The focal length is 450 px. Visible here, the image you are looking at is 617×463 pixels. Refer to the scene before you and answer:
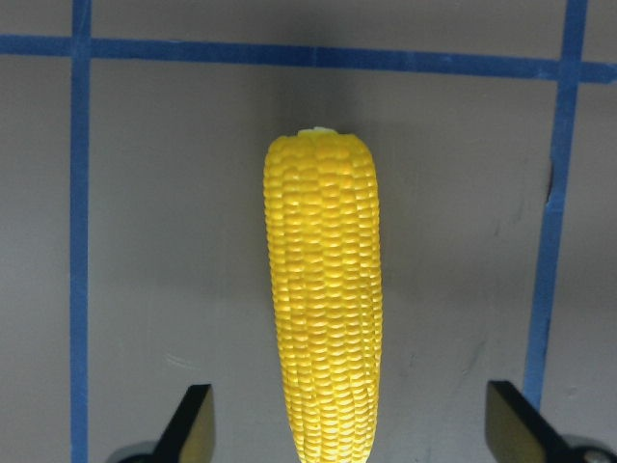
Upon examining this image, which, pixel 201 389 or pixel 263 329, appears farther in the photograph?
pixel 263 329

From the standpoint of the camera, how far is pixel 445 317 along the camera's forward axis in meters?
0.227

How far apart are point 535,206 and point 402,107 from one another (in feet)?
0.267

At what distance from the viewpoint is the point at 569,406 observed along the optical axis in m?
0.228

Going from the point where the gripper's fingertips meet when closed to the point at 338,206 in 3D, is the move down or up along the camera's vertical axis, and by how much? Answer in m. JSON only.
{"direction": "up", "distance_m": 0.068}

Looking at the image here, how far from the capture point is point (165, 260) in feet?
0.758

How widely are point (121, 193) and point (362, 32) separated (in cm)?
14.4

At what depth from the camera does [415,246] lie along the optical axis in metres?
0.224

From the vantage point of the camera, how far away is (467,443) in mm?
233

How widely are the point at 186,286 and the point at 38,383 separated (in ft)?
0.329

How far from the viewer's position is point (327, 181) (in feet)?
0.579

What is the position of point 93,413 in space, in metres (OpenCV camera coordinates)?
(-0.119, 0.099, 0.242)

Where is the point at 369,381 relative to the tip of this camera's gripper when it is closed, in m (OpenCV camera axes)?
(0.013, 0.007, 0.034)

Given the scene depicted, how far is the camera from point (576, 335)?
22.4cm

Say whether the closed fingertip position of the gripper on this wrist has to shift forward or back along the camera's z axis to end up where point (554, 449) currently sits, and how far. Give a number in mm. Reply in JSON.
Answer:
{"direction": "back", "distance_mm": 51}

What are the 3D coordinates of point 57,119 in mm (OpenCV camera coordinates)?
(-130, -57, 226)

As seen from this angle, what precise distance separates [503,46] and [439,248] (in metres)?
0.101

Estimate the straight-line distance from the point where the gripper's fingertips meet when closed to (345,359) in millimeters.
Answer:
26

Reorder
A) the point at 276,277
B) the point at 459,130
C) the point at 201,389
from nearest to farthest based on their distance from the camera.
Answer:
the point at 201,389 → the point at 276,277 → the point at 459,130

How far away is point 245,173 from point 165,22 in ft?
0.271

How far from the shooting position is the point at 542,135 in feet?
0.704

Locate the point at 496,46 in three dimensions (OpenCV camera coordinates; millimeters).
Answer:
(87, -87, 211)

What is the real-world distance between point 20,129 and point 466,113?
224 mm

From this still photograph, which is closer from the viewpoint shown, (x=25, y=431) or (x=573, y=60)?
(x=573, y=60)

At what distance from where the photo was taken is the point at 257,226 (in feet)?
0.744

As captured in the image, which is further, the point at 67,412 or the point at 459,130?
the point at 67,412

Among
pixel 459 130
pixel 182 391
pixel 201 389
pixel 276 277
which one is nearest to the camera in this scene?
pixel 201 389
